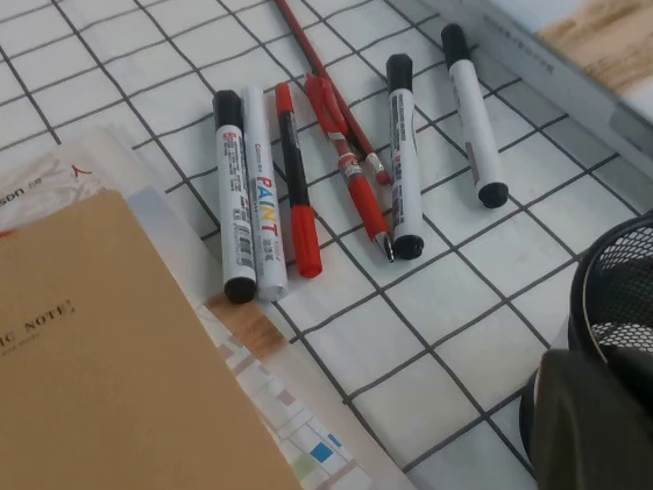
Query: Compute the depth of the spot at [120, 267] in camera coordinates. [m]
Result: 0.318
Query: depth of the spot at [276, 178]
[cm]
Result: 39.7
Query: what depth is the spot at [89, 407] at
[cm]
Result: 28.1
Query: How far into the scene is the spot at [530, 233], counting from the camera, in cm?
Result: 37.2
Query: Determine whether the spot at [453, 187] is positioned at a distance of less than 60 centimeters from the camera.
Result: Yep
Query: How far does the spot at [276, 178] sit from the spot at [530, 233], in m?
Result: 0.141
